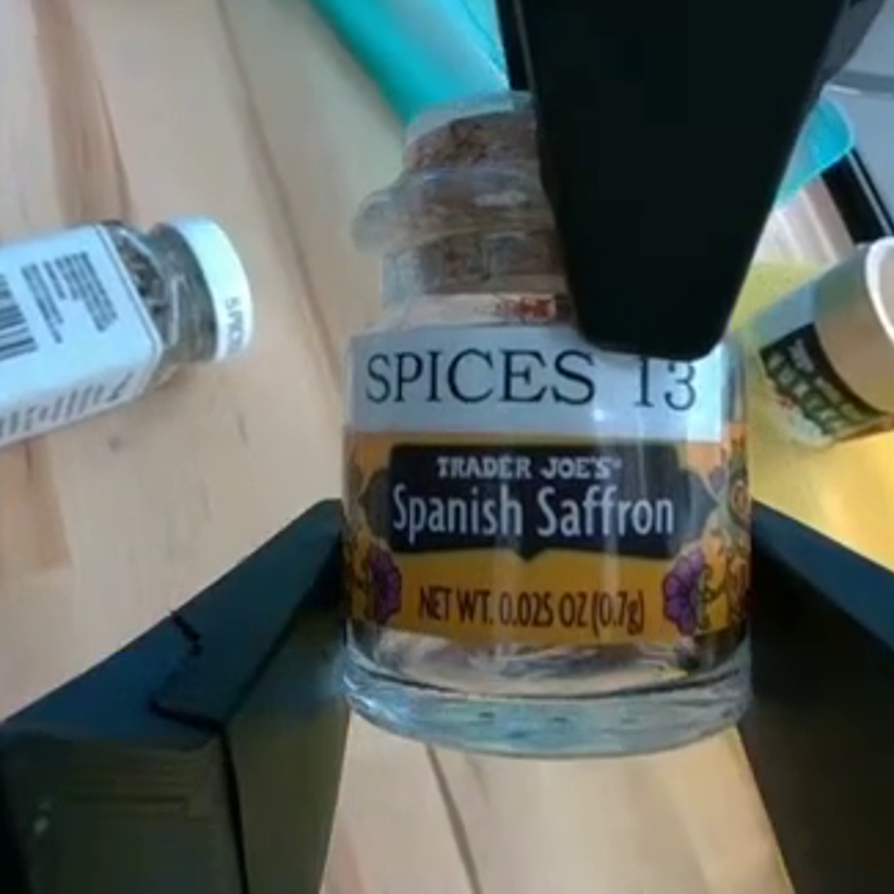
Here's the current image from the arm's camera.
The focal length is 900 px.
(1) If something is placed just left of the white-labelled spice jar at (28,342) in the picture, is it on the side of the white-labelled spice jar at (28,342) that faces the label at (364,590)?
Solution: no
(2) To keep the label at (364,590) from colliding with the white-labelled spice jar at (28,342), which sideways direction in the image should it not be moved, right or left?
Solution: left
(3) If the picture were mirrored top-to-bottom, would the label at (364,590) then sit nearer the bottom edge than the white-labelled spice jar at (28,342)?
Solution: no
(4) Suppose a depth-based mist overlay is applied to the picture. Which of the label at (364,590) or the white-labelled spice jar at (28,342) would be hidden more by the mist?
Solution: the white-labelled spice jar
